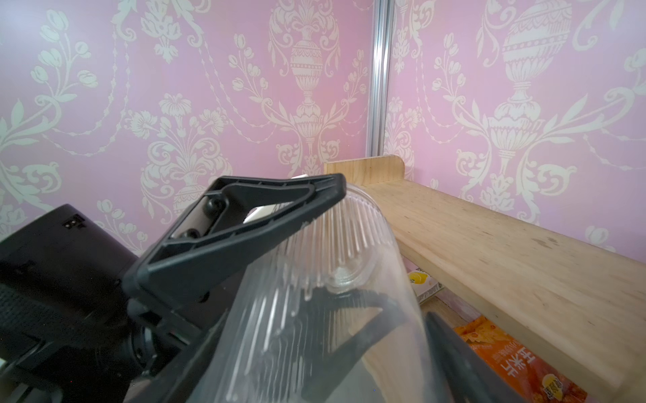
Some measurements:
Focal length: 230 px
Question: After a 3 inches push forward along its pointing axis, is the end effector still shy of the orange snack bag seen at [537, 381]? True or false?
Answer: true

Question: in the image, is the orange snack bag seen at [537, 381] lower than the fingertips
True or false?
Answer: True.

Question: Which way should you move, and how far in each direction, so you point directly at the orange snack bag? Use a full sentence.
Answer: Pointing the fingers straight at the orange snack bag calls for a shift of 11.0 inches right and 9.7 inches down.

